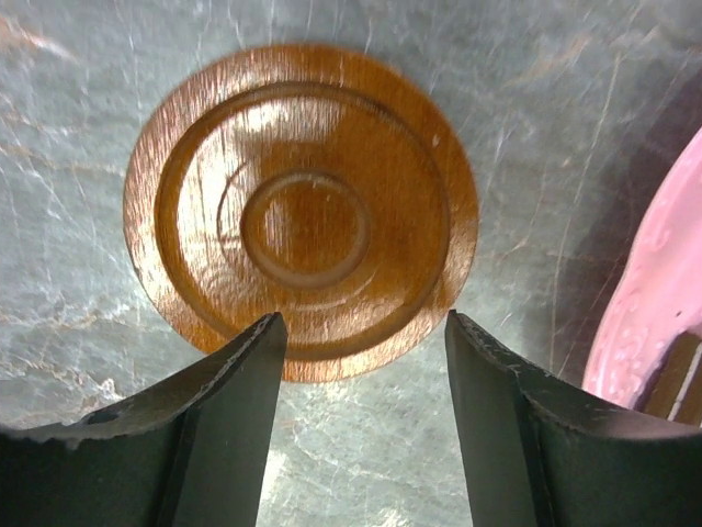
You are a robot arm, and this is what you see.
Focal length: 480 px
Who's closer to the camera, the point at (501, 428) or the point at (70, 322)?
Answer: the point at (501, 428)
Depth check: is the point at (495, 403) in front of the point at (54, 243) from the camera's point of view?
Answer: yes
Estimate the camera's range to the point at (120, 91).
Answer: 14.2 cm
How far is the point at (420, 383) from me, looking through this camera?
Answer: 18.4 cm
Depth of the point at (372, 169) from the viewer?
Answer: 14.6 cm
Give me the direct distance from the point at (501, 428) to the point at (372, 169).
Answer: 8.7 cm
